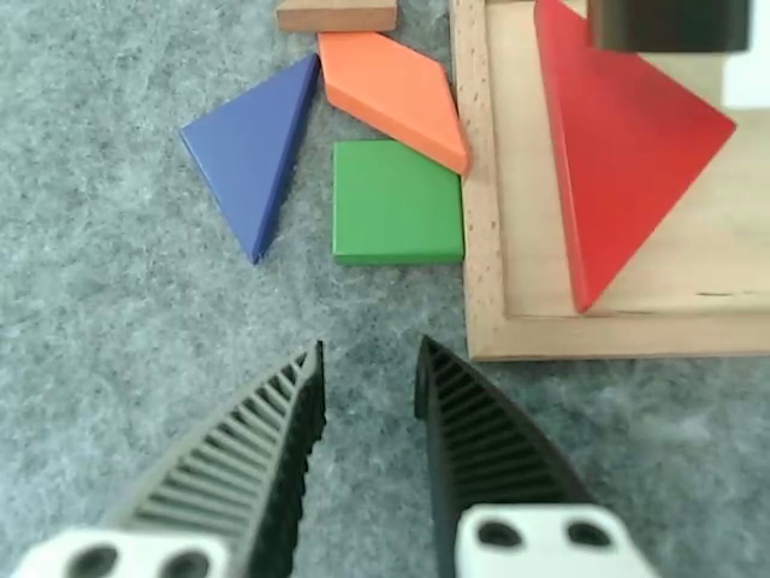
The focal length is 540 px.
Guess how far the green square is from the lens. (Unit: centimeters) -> 14.5 centimetres
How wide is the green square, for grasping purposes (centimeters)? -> 3.4 centimetres
